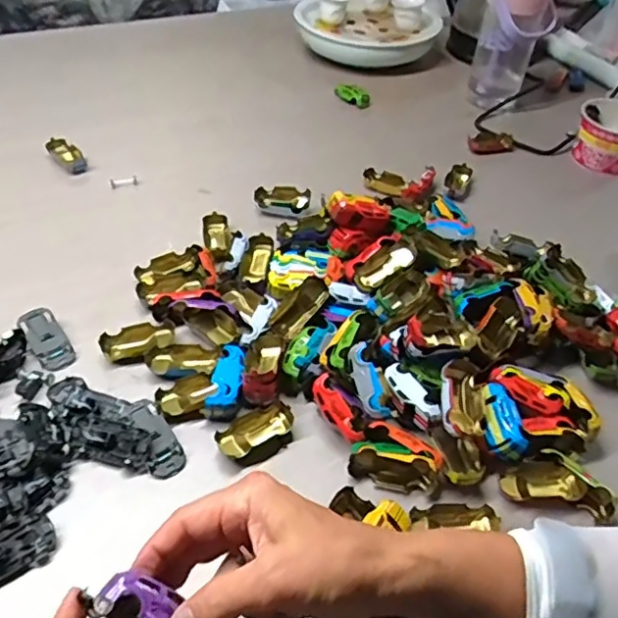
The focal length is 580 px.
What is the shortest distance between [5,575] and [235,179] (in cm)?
50.4

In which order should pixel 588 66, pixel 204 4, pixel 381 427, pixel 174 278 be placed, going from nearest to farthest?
pixel 381 427 → pixel 174 278 → pixel 588 66 → pixel 204 4

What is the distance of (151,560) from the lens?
31.0cm

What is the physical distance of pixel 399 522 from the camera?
41.2 centimetres

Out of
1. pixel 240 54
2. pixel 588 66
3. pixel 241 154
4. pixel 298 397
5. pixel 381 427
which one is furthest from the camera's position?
pixel 240 54

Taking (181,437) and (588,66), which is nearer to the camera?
(181,437)

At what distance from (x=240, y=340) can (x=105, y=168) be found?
1.173 ft

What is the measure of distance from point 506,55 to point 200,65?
0.487 m

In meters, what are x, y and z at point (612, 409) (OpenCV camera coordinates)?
(0.260, 0.086, 0.499)

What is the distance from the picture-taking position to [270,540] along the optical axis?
0.296 metres

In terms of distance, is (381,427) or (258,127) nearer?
(381,427)

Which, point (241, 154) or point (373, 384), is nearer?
point (373, 384)

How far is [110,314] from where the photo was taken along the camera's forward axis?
550mm

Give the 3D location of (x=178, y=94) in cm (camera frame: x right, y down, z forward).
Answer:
(-20.0, -32.8, 89.6)

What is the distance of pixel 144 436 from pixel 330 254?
262mm

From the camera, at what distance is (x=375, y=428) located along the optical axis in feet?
1.488

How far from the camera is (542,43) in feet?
3.075

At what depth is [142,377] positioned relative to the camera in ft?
1.675

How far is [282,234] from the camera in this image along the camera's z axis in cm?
64.2

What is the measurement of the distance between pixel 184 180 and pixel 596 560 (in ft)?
1.944

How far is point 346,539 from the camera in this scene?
29.2 cm

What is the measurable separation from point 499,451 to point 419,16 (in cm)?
78.4

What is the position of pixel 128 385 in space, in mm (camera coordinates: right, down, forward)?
(-157, 66, 506)
